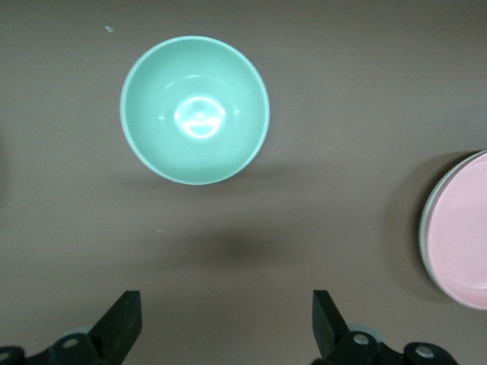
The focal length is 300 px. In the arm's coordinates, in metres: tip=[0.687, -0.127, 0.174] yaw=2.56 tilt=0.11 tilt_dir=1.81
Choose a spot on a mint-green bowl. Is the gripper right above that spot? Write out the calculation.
Mint-green bowl: at (195, 110)
Where the gripper would land: (224, 215)
Gap right in the picture ≈ -0.028 m
Gap up in the picture ≈ 0.117 m
Picture right, in the arm's axes = (cos(yaw), sin(yaw)) = (cos(2.56), sin(2.56)) = (-0.836, 0.549)
Picture up, in the arm's axes = (-sin(yaw), cos(yaw)) = (-0.549, -0.836)
Move = gap right × picture right + gap up × picture up = -0.028 × (-0.836, 0.549) + 0.117 × (-0.549, -0.836) = (-0.041, -0.113) m
Goal = tip + move = (0.687, -0.127) + (-0.041, -0.113) = (0.646, -0.240) m
Length of the move = √((-0.041)² + (-0.113)²) = 0.120 m
Lined up (within 0.02 m)? 0.120 ≥ 0.02, so no
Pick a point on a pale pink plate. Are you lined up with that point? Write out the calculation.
Pale pink plate: at (463, 233)
Where the gripper would land: (224, 215)
Gap right in the picture ≈ 0.289 m
Gap up in the picture ≈ -0.032 m
Picture right, in the arm's axes = (cos(yaw), sin(yaw)) = (cos(2.56), sin(2.56)) = (-0.836, 0.549)
Picture up, in the arm's axes = (-sin(yaw), cos(yaw)) = (-0.549, -0.836)
Move = gap right × picture right + gap up × picture up = 0.289 × (-0.836, 0.549) + (-0.032) × (-0.549, -0.836) = (-0.224, 0.185) m
Goal = tip + move = (0.687, -0.127) + (-0.224, 0.185) = (0.463, 0.058) m
Length of the move = √((-0.224)² + 0.185²) = 0.291 m
Lined up (within 0.02 m)? 0.291 ≥ 0.02, so no
